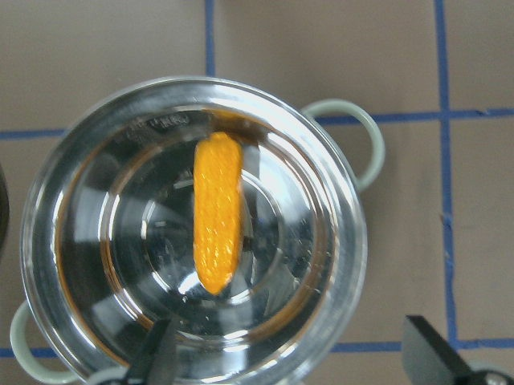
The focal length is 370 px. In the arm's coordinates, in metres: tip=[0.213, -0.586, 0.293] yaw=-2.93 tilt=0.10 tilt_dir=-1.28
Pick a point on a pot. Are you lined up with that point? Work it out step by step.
Pot: at (48, 240)
Spot straight below the gripper: (273, 246)
Gap right in the picture ~ -0.186 m
Gap up in the picture ~ 0.020 m
Picture right, in the arm's axes = (cos(yaw), sin(yaw)) = (cos(-2.93), sin(-2.93)) = (-0.978, -0.210)
Picture up, in the arm's axes = (-sin(yaw), cos(yaw)) = (0.210, -0.978)
Move = gap right * picture right + gap up * picture up = -0.186 * (-0.978, -0.210) + 0.020 * (0.210, -0.978) = (0.186, 0.019) m
New position = tip + move = (0.213, -0.586) + (0.186, 0.019) = (0.399, -0.567) m
Length of the move = sqrt(0.186**2 + 0.019**2) = 0.187 m
Lined up (within 0.02 m)? 0.187 >= 0.02, so no
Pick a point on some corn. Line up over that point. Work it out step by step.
Corn: at (218, 220)
Spot straight below the gripper: (273, 246)
Gap right in the picture ~ -0.050 m
Gap up in the picture ~ 0.030 m
Picture right, in the arm's axes = (cos(yaw), sin(yaw)) = (cos(-2.93), sin(-2.93)) = (-0.978, -0.210)
Picture up, in the arm's axes = (-sin(yaw), cos(yaw)) = (0.210, -0.978)
Move = gap right * picture right + gap up * picture up = -0.050 * (-0.978, -0.210) + 0.030 * (0.210, -0.978) = (0.055, -0.019) m
New position = tip + move = (0.213, -0.586) + (0.055, -0.019) = (0.268, -0.605) m
Length of the move = sqrt(0.055**2 + (-0.019)**2) = 0.058 m
Already lined up (within 0.02 m)? 0.058 >= 0.02, so no
